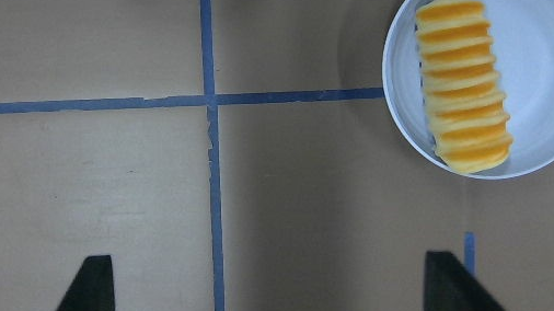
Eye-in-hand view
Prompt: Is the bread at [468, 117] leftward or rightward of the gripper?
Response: Right.

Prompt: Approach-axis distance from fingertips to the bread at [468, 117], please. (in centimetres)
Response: 26.8 cm.

